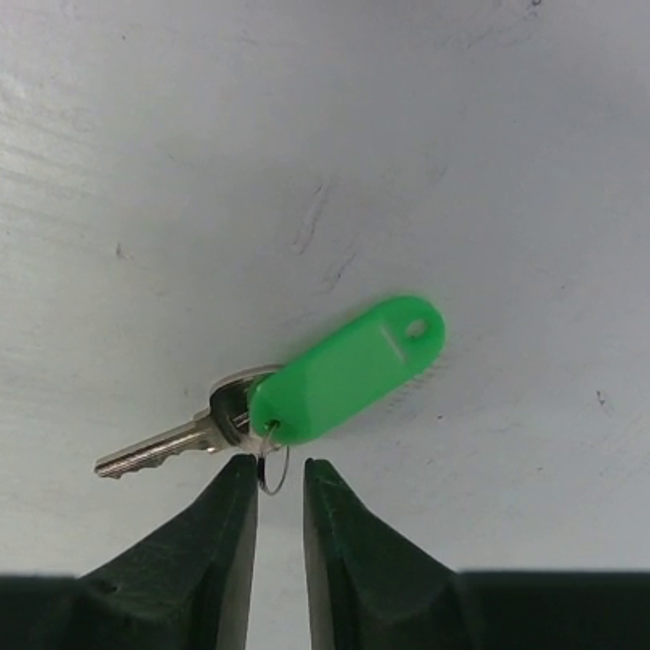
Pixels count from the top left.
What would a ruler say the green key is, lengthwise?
Around 5.0cm
